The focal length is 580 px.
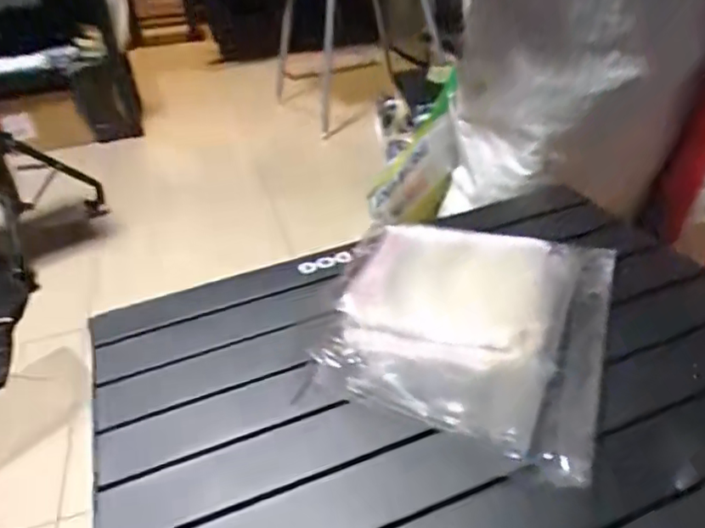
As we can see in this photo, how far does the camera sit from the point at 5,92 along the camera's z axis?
2.132 meters

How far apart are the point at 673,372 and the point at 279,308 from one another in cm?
35.9

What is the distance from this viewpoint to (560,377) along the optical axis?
469mm

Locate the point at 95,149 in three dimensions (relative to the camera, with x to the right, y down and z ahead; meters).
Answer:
(-1.029, -0.458, 2.327)

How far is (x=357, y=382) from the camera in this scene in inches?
19.23

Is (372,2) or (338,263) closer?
(338,263)

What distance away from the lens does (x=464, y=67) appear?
858mm

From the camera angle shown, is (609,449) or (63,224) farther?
(63,224)

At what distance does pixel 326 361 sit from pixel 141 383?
16.9cm

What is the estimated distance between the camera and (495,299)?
53.5cm

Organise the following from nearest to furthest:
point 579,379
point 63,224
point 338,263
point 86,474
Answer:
point 579,379, point 338,263, point 86,474, point 63,224

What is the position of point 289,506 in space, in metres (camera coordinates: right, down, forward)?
(-0.044, 0.168, 0.402)

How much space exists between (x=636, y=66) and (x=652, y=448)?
504mm

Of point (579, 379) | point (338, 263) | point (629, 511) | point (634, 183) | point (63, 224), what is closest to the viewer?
point (629, 511)

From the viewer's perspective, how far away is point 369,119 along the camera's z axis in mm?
2172

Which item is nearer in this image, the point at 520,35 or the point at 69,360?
the point at 520,35

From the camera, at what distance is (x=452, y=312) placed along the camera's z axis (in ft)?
1.761

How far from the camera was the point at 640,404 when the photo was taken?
0.448m

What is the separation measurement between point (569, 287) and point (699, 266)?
38.0 centimetres

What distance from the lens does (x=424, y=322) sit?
20.93 inches

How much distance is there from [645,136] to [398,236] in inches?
15.44

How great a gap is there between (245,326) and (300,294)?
0.070 m

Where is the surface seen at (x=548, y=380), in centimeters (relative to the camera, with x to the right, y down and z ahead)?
(15.7, 9.4, 46.6)
